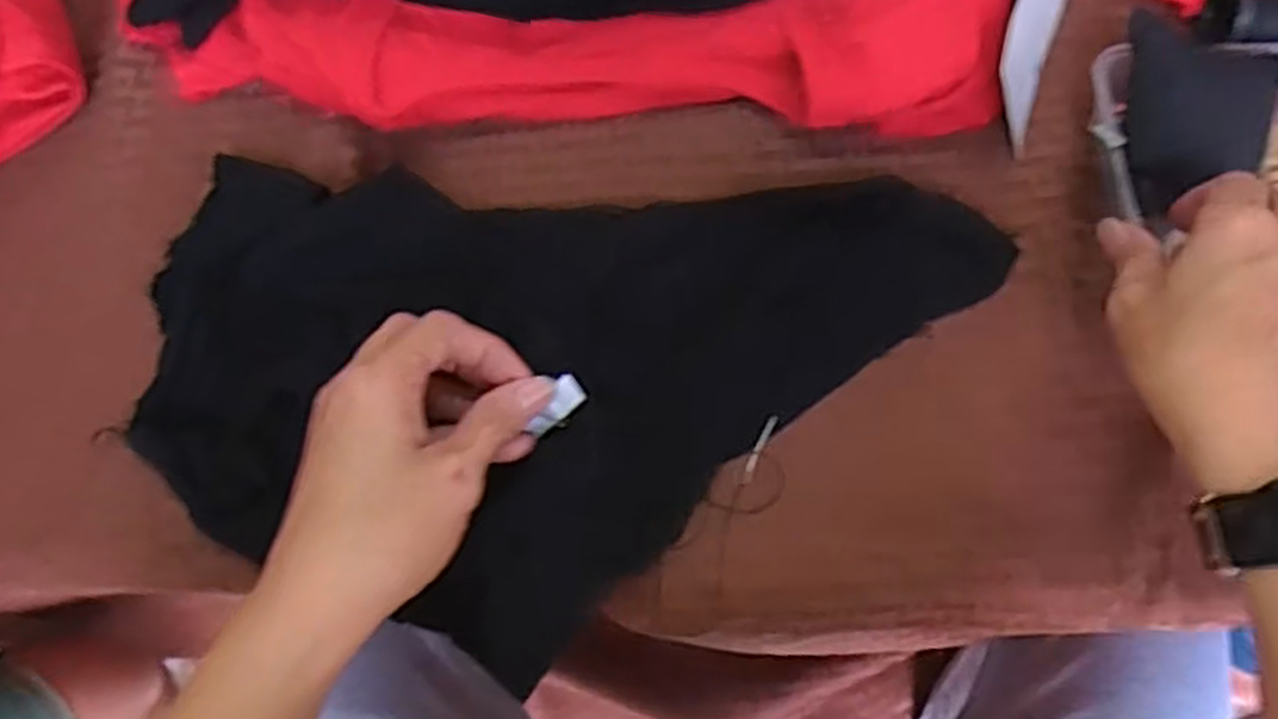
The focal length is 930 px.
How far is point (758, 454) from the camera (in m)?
0.434
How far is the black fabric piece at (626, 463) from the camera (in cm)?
42.8
